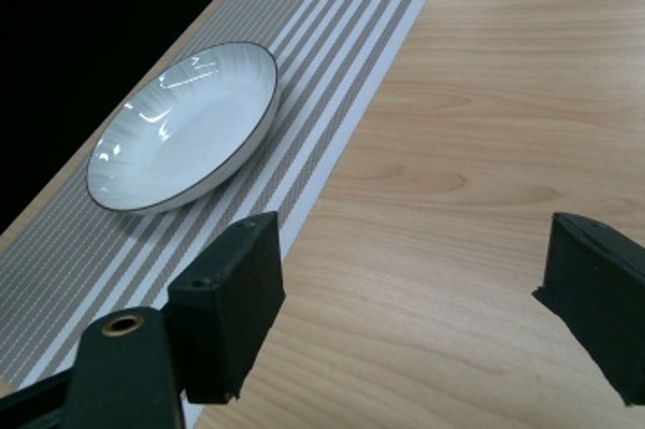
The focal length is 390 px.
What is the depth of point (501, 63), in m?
0.27
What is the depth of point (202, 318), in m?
0.07
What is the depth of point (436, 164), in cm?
23.8
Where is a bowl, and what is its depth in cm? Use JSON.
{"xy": [184, 134], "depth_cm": 35.2}
